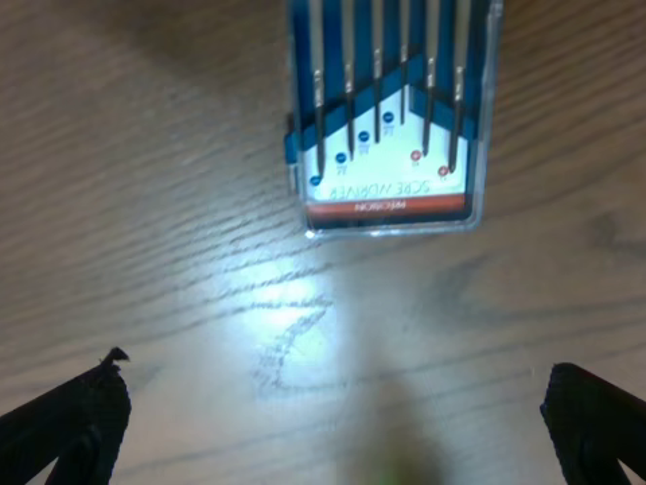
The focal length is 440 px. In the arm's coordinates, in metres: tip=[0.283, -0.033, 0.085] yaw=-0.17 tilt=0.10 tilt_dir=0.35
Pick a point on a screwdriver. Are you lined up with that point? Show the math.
Screwdriver: at (458, 94)
Going straight down, the gripper lands at: (313, 236)
Error right in the image ≈ 0.054 m
Error up in the image ≈ 0.057 m
Image right, in the arm's axes = (cos(yaw), sin(yaw)) = (cos(-0.17), sin(-0.17)) = (0.986, -0.169)
Image up, in the arm's axes = (-sin(yaw), cos(yaw)) = (0.169, 0.986)
Move = error right × image right + error up × image up = 0.054 × (0.986, -0.169) + 0.057 × (0.169, 0.986) = (0.063, 0.047) m
New position = tip + move = (0.283, -0.033) + (0.063, 0.047) = (0.346, 0.014) m
Distance to move = √(0.063² + 0.047²) = 0.079 m
Lined up (within 0.02 m)? 0.079 ≥ 0.02, so no
